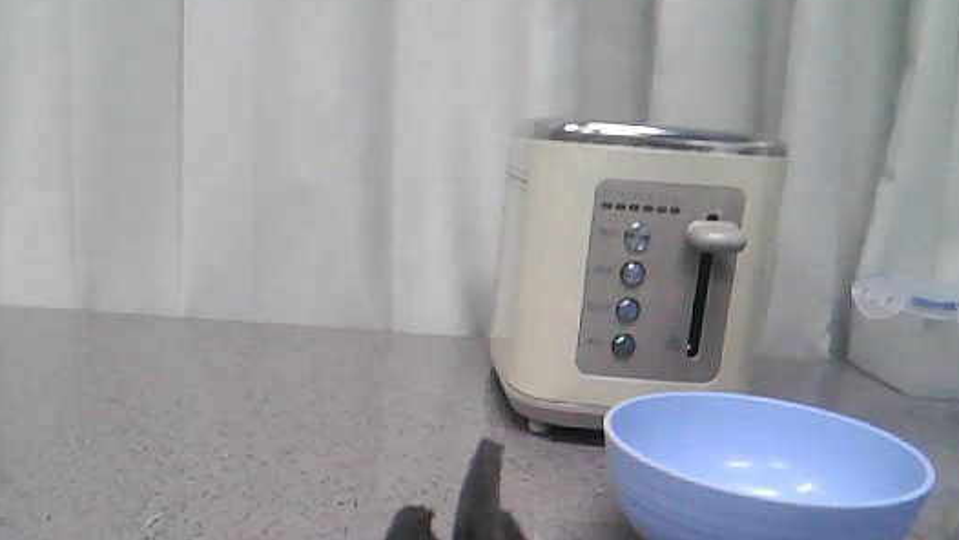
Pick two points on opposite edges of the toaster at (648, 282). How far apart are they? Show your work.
True span ≈ 16.6 cm
Endpoints: (498, 268), (768, 294)
Span in the image = sqrt((768 - 498)^2 + (294 - 268)^2) = 271 px
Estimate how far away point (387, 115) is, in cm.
73.6
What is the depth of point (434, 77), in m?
0.733
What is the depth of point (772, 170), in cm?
49.4
